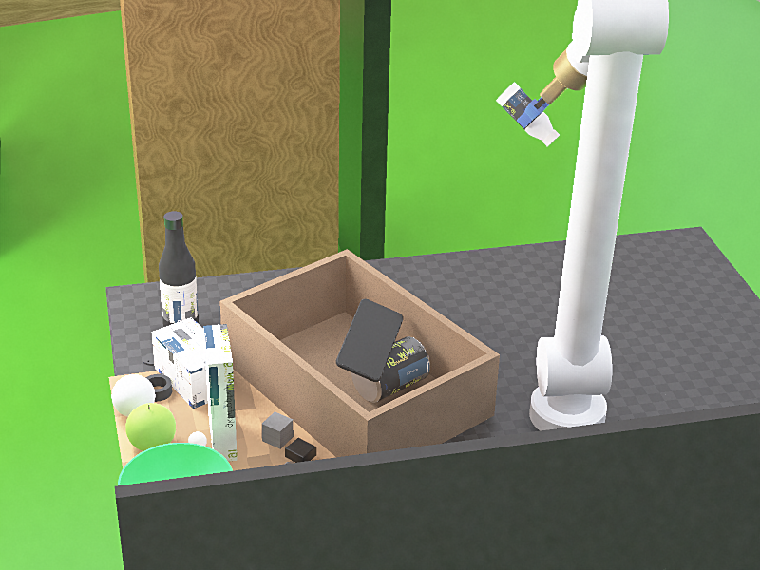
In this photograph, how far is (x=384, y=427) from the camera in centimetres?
196.7

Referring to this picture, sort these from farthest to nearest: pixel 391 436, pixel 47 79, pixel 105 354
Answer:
1. pixel 47 79
2. pixel 105 354
3. pixel 391 436

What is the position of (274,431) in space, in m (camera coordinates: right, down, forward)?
(-0.160, 0.222, 2.048)

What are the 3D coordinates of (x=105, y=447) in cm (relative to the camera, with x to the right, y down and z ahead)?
(-65.9, 39.2, 325.3)

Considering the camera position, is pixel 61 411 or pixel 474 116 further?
pixel 474 116

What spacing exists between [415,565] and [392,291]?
0.65m

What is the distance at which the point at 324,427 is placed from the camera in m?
2.04

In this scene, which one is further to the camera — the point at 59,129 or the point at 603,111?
the point at 59,129

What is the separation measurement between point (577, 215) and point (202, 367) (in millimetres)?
631

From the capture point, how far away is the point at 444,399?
2.03 meters

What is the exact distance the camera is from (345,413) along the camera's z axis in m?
1.98

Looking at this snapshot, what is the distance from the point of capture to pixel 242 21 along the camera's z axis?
10.287 feet

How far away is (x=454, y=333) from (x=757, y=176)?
103.41 inches

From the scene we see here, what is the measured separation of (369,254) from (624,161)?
191.2 cm

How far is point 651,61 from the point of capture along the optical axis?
5202 millimetres

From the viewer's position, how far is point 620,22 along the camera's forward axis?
1.71 metres

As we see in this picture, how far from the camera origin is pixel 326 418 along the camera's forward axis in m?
2.03
